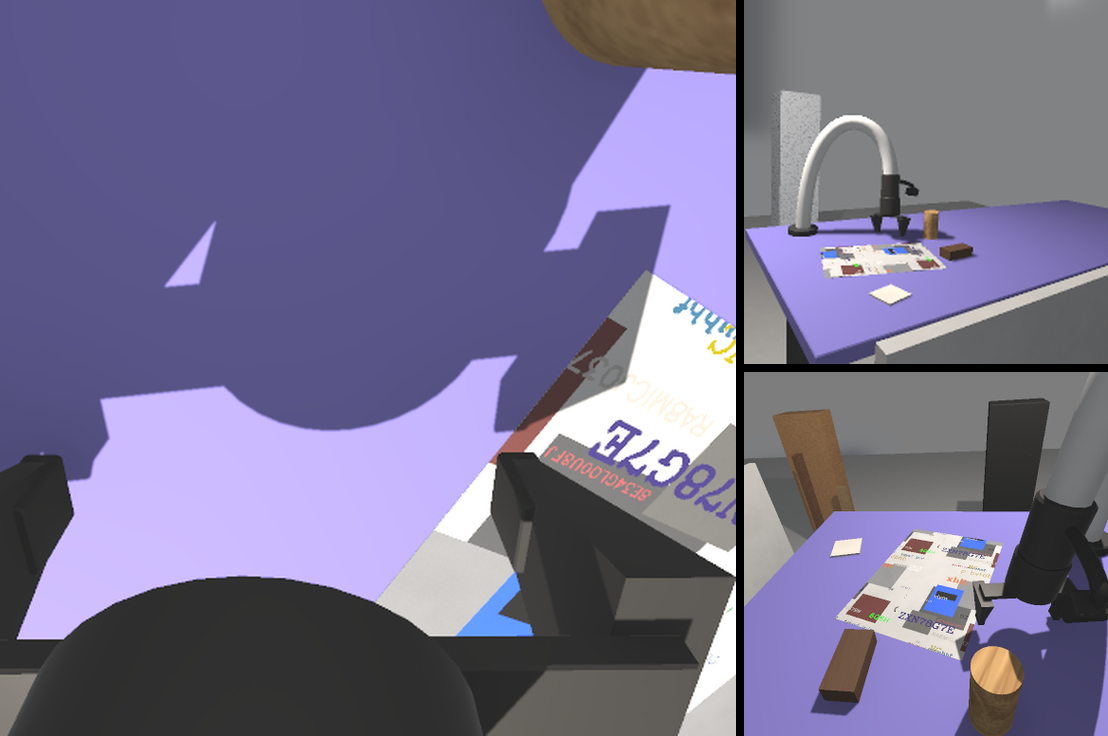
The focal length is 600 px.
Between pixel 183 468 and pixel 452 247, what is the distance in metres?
0.09

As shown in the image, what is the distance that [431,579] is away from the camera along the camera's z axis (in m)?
0.19

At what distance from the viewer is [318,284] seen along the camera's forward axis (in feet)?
0.45

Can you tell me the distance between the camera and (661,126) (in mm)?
135

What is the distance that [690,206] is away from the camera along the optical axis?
0.14 meters

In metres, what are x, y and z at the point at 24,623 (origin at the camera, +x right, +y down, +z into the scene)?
(-0.101, 0.075, 0.170)

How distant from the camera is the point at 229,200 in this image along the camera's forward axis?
0.12m

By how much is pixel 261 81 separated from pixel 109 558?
131mm

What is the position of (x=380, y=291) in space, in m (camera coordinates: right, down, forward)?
(0.003, -0.018, 0.141)

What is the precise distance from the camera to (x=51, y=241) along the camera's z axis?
0.396ft

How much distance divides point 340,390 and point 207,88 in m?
0.07

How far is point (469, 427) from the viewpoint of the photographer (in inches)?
6.48

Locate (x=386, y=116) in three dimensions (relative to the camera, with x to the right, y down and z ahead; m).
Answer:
(0.004, -0.051, 0.122)

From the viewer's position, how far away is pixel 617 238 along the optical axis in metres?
0.15

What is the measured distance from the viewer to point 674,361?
0.17 metres

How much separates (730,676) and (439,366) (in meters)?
0.20

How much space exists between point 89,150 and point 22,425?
6.8cm
